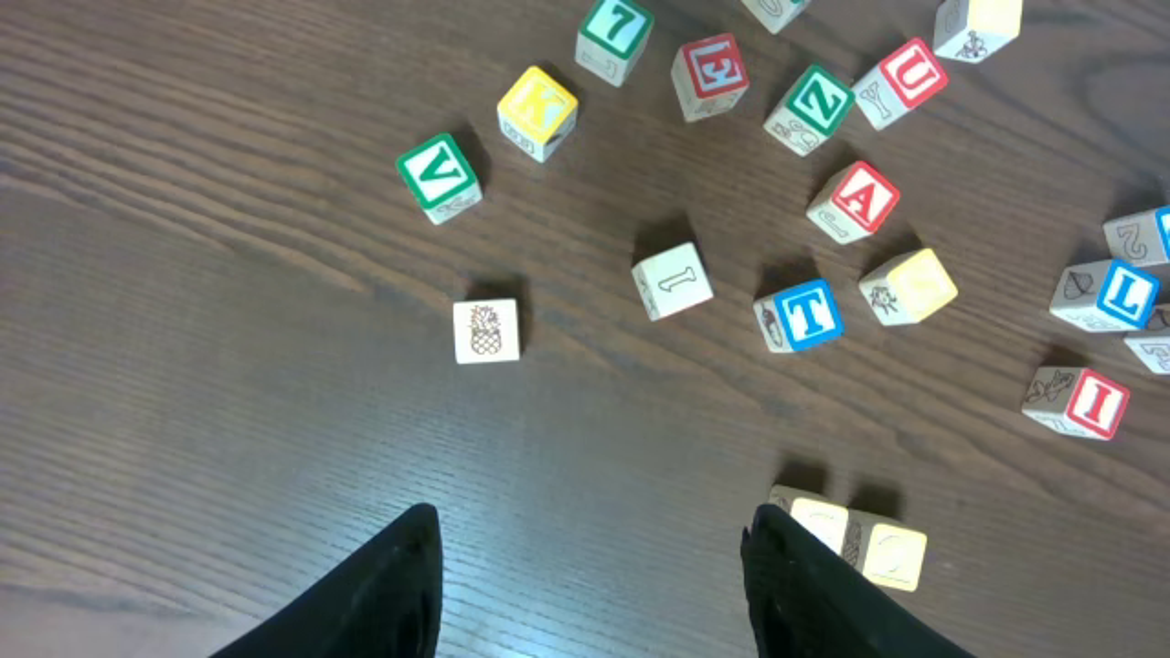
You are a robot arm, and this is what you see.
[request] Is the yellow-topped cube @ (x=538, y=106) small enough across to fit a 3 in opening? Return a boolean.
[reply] true
